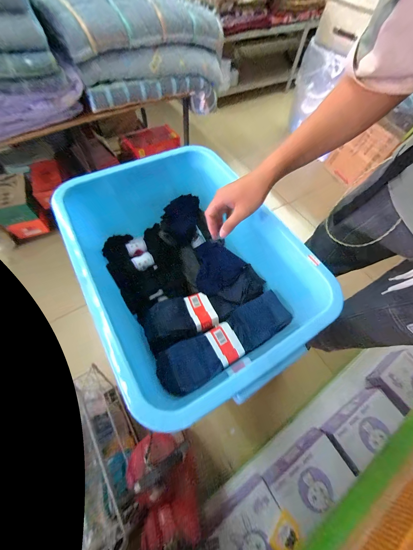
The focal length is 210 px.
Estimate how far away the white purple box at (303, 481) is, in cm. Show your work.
Edges: (283, 546), (355, 477)
Actual span ≈ 31.1 cm
Apparent span = √((355 − 283)² + (546 − 477)²) = 100 px
Depth = focal length × actual span ÷ apparent span = 210 × 31.1 ÷ 100 = 65.3 cm
